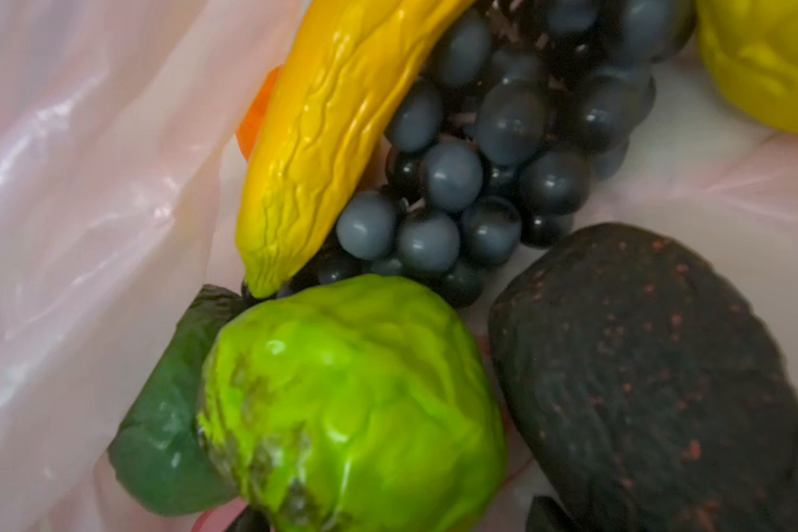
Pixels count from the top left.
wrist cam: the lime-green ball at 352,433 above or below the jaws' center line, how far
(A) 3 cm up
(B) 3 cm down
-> (A)
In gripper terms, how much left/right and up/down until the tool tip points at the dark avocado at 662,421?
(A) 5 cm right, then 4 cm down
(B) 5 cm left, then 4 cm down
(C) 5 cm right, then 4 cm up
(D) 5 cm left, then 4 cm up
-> (C)
